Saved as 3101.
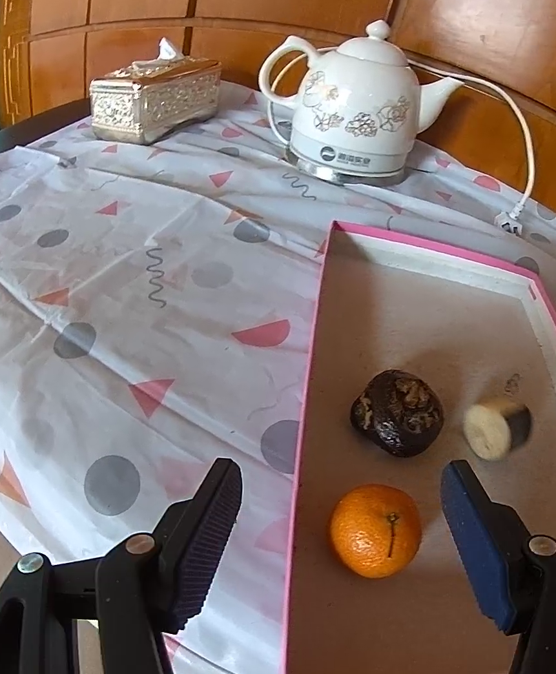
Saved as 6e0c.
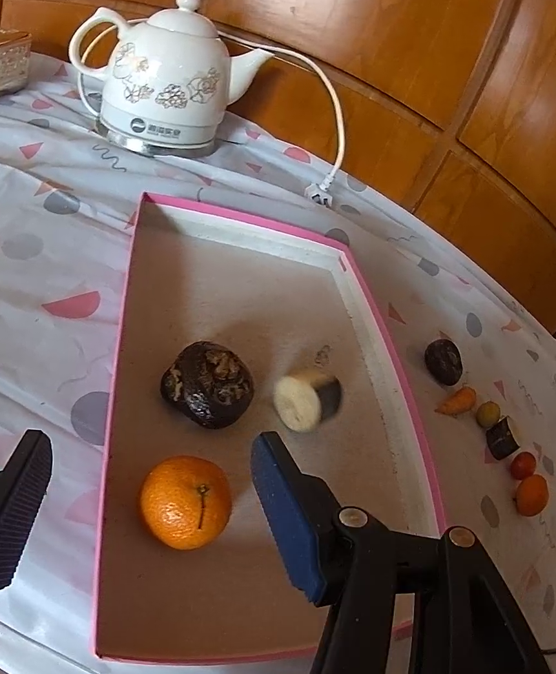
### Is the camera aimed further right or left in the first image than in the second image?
left

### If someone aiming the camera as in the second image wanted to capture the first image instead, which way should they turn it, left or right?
left

